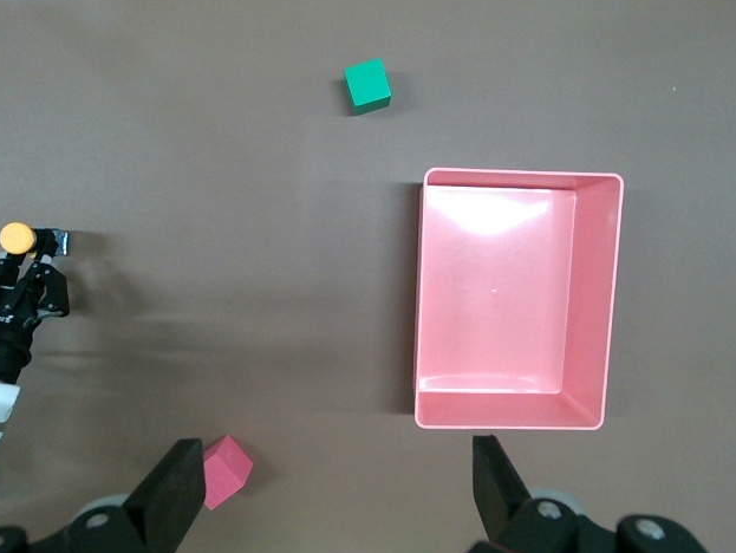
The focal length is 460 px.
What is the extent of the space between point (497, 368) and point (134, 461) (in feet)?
1.825

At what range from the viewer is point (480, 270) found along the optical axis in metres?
0.653

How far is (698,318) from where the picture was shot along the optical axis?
0.664m

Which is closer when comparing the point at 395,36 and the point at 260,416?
the point at 395,36

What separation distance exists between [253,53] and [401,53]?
200 millimetres

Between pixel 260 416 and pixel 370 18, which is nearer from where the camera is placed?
pixel 370 18

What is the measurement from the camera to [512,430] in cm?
68.0

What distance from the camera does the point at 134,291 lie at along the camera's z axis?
64.6 cm

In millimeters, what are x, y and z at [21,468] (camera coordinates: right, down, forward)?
(-512, 284, 671)

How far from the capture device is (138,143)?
0.625 metres

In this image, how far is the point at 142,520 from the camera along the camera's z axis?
0.368ft

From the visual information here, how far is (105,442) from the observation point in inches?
26.37

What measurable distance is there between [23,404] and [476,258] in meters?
0.691

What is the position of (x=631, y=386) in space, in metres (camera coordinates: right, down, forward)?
(0.393, 0.165, 0.675)

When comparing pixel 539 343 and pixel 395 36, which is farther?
pixel 539 343

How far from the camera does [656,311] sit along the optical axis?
66.2cm

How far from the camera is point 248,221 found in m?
0.640

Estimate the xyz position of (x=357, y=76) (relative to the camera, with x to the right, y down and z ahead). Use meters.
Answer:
(-0.014, -0.256, 0.582)

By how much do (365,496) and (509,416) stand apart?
0.255 m

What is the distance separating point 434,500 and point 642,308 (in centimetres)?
42.0

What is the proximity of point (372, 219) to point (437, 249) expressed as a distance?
0.102 metres
